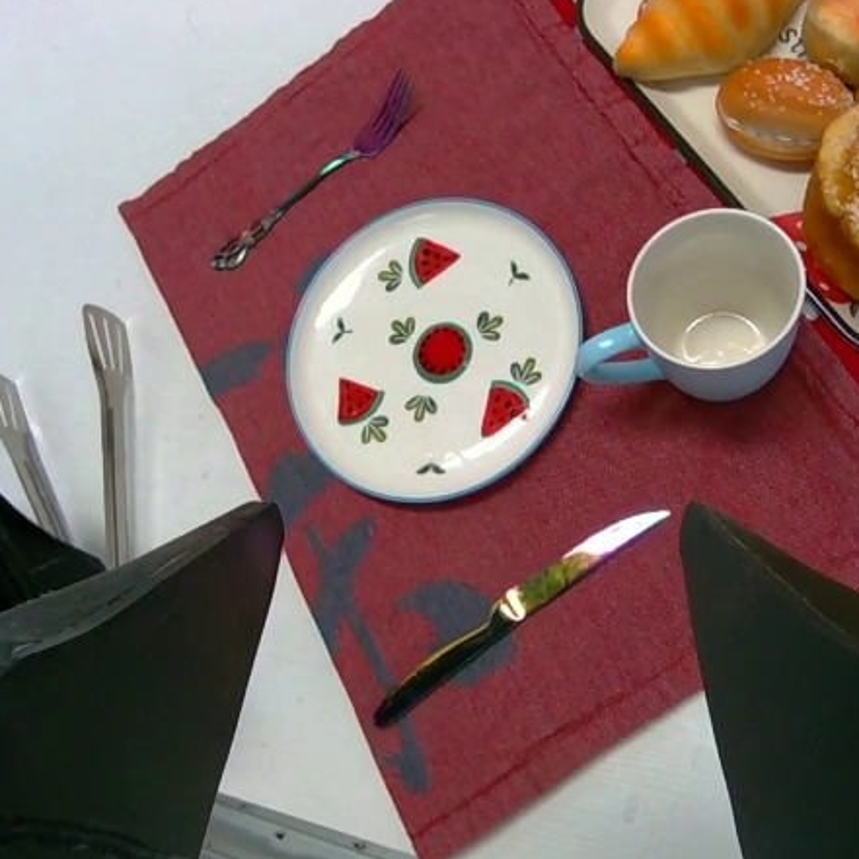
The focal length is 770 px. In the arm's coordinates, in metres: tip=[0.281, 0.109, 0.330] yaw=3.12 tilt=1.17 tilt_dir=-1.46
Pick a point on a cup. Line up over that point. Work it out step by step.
Cup: at (715, 281)
Going straight down, the gripper lands at: (660, 605)
Gap right in the image ≈ 0.043 m
Gap up in the image ≈ 0.170 m
Image right, in the arm's axes = (cos(yaw), sin(yaw)) = (cos(3.12), sin(3.12)) = (-1.000, 0.022)
Image up, in the arm's axes = (-sin(yaw), cos(yaw)) = (-0.022, -1.000)
Move = gap right * image right + gap up * image up = 0.043 * (-1.000, 0.022) + 0.170 * (-0.022, -1.000) = (-0.047, -0.169) m
New position = tip + move = (0.281, 0.109) + (-0.047, -0.169) = (0.234, -0.060) m
Distance to move = sqrt((-0.047)^2 + (-0.169)^2) = 0.175 m
Lined up to begin with (within 0.02 m)? 0.175 >= 0.02, so no
